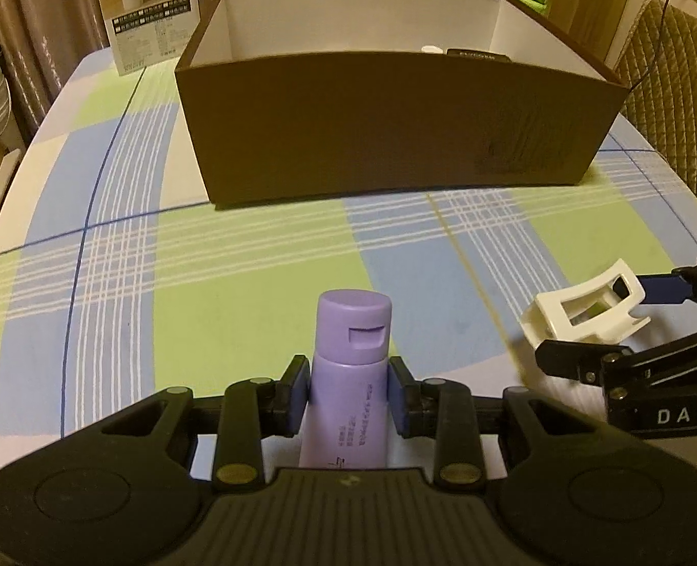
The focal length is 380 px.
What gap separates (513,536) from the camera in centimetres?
4.5

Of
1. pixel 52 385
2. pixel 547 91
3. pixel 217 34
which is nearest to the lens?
pixel 52 385

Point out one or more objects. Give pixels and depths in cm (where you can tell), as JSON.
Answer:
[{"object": "large brown cardboard box", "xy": [401, 120], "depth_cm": 23.7}, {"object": "small product box", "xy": [150, 13], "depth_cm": 35.5}, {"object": "purple tube", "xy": [350, 356], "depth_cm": 13.1}, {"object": "quilted chair", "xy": [688, 99]}]

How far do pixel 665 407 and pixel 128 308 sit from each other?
293mm

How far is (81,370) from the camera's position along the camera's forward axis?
0.202m

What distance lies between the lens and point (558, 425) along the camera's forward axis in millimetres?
78

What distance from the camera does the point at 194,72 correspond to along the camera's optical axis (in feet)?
0.599

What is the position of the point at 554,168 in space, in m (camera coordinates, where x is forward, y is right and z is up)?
(0.296, 0.184, 0.102)

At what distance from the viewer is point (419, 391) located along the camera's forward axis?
0.112m

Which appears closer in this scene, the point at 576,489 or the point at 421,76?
the point at 576,489

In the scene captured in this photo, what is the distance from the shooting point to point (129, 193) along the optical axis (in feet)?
0.944

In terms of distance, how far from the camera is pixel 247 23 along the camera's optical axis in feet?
1.157

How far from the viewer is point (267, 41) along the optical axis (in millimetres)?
378

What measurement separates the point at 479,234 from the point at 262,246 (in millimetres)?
163

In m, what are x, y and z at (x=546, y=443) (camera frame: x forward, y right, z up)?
(0.066, 0.040, -0.033)

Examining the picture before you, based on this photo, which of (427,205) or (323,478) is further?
(427,205)

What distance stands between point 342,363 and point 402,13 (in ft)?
1.396

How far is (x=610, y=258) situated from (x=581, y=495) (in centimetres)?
29.6
